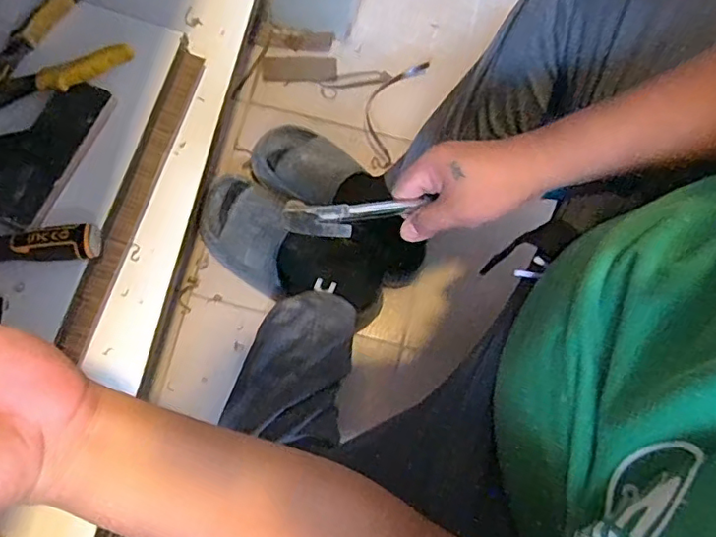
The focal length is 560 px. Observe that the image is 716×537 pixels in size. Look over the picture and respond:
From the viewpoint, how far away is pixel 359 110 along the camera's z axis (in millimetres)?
872

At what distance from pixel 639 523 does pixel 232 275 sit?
628 mm

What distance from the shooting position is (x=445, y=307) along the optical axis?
813 mm

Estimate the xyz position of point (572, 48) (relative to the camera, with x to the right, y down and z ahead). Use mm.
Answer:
(209, -216, 576)

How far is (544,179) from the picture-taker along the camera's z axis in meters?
0.44

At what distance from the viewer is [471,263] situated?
80.5cm

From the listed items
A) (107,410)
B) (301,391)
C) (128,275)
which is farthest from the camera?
(128,275)

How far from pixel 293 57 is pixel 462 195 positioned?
0.54 m

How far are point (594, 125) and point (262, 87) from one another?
0.57m

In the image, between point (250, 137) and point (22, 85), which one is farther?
point (250, 137)

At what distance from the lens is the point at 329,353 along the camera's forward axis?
0.62m

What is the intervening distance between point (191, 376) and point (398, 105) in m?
0.50

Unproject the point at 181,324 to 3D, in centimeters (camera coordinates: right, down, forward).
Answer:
(-25.0, 7.8, 77.5)

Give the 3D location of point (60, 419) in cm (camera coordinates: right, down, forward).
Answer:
(-14.7, 7.4, 26.5)

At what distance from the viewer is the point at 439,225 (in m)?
0.47

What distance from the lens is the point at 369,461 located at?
1.633 feet

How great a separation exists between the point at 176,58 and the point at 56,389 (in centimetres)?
50.7

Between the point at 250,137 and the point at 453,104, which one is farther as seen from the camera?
the point at 250,137

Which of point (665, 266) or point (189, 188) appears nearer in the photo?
point (665, 266)

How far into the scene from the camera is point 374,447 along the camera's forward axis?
50.5 cm

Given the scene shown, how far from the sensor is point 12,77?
23.42 inches

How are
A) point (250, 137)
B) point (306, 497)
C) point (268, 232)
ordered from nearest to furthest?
point (306, 497) < point (268, 232) < point (250, 137)

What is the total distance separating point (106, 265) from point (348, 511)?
0.43m
